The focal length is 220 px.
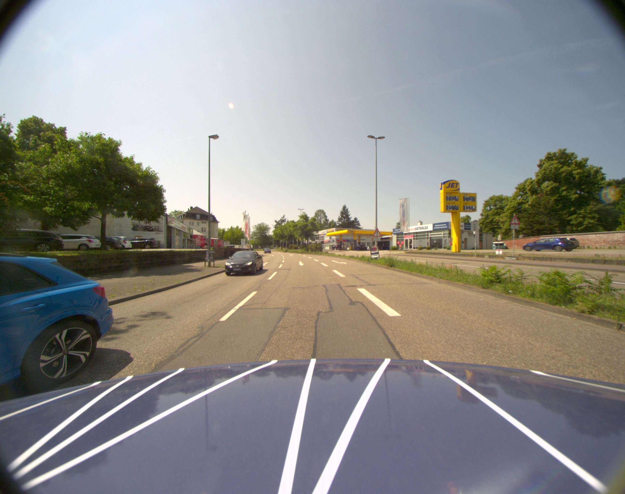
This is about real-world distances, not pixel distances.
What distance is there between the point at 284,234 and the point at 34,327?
6255 cm

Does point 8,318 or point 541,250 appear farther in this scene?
point 541,250

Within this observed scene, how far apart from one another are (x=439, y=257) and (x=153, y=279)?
2388cm

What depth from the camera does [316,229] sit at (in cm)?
4838

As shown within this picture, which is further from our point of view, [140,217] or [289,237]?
[289,237]

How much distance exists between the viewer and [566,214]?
130ft

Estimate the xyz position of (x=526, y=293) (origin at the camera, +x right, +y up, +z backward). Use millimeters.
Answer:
(5673, -1181, -5864)

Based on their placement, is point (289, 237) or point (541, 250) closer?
point (541, 250)

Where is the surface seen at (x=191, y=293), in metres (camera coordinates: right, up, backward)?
(-4.68, -1.67, -8.42)

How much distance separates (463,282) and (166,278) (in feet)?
44.7

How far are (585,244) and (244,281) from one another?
146 feet

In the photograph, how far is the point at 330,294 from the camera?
25.2 feet

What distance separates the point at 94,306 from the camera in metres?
3.13

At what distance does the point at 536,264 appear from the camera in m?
14.3

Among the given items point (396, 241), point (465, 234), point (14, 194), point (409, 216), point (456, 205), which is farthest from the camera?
point (396, 241)

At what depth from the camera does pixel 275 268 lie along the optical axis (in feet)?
55.4

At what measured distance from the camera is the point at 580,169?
39.8 meters

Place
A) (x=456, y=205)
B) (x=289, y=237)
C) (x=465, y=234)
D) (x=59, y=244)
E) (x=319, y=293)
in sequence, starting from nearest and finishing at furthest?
(x=319, y=293) → (x=59, y=244) → (x=456, y=205) → (x=465, y=234) → (x=289, y=237)

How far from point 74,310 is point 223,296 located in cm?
501

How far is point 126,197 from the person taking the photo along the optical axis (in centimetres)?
1495

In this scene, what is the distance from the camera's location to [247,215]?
4397 centimetres

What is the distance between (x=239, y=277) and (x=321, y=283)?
515cm

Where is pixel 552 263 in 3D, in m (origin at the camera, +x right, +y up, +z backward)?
(15.86, -0.90, -14.56)
